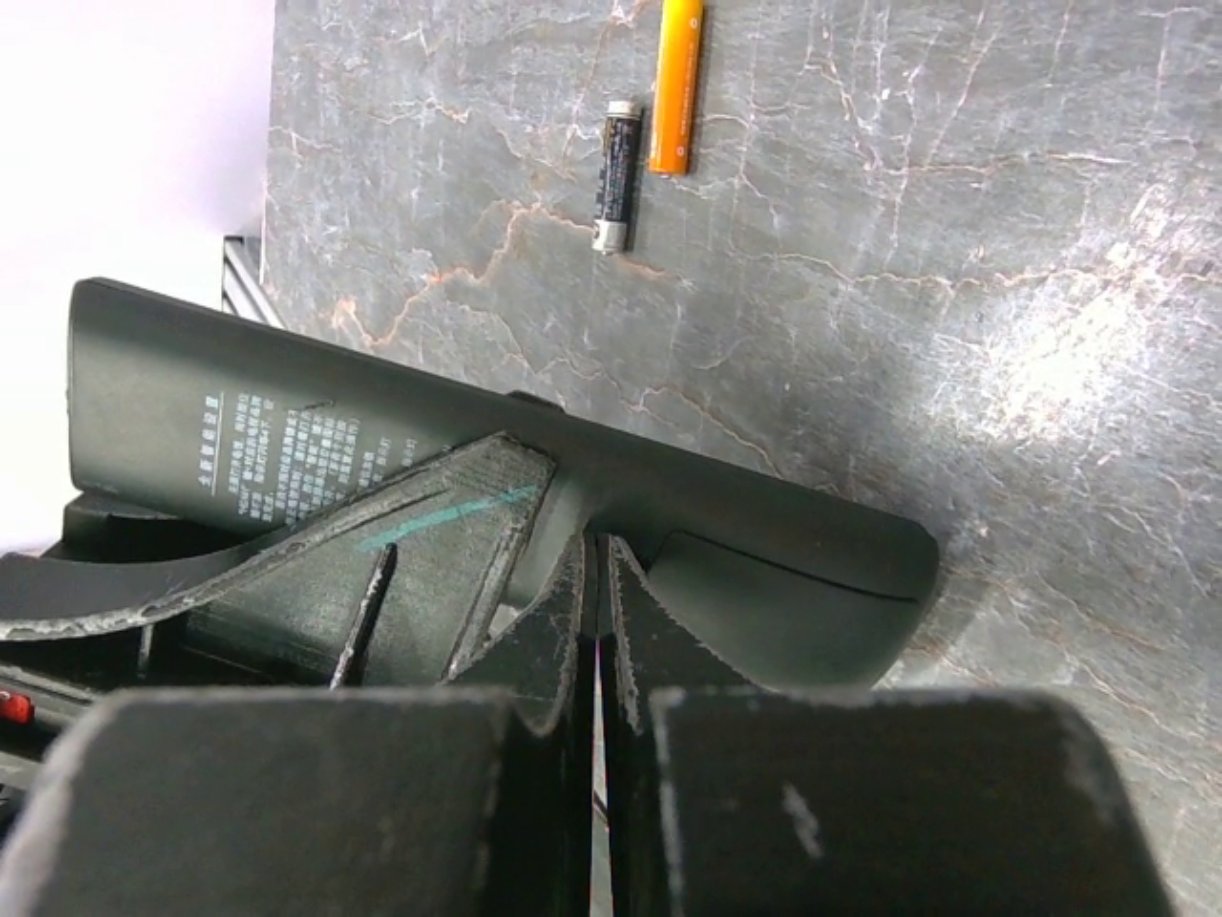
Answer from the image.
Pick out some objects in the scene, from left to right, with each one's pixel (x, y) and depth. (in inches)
black battery: [623, 125], 8.3 in
orange marker: [680, 27], 7.4 in

